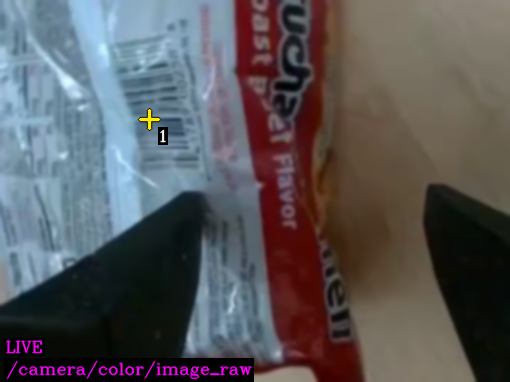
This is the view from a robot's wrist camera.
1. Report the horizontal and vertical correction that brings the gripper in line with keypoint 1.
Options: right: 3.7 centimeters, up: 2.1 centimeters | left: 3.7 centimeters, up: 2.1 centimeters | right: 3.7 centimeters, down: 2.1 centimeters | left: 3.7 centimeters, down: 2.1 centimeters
left: 3.7 centimeters, up: 2.1 centimeters
